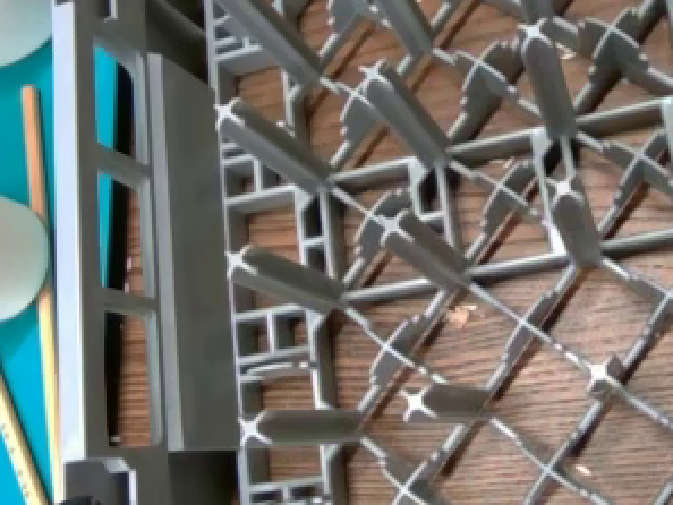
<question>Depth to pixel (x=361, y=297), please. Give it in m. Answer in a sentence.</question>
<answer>Relative to the camera, pixel (x=361, y=297) sits at a depth of 0.304 m.</answer>
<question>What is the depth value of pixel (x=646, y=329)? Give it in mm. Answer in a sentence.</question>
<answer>The depth of pixel (x=646, y=329) is 257 mm.</answer>
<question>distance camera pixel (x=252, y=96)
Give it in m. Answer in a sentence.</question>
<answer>From the lens, pixel (x=252, y=96) is about 0.366 m away.</answer>
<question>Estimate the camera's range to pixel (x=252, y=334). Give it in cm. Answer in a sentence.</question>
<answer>Pixel (x=252, y=334) appears at a camera distance of 32.9 cm.</answer>
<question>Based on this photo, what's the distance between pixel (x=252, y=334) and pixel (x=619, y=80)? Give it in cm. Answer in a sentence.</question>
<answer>The segment joining pixel (x=252, y=334) and pixel (x=619, y=80) has a length of 18.9 cm.</answer>
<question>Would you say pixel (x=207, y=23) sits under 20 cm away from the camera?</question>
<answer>No</answer>
